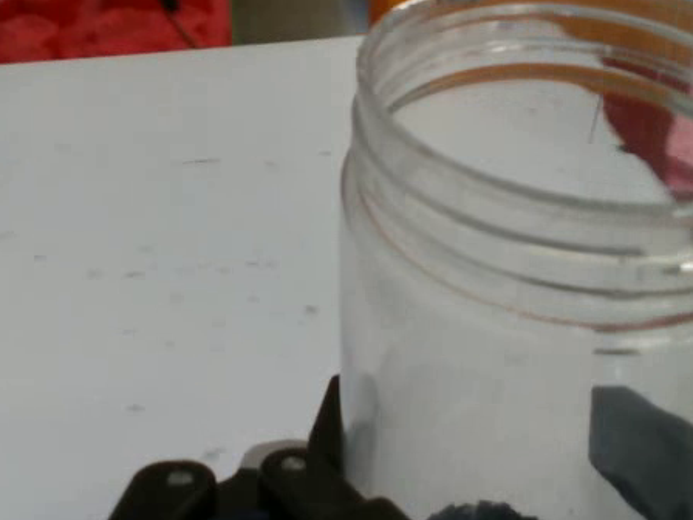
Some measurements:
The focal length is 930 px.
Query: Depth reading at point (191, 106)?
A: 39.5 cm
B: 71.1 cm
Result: B: 71.1 cm
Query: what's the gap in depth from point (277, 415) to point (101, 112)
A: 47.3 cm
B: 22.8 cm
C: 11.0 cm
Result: B: 22.8 cm
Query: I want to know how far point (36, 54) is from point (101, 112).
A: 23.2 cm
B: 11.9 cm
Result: A: 23.2 cm
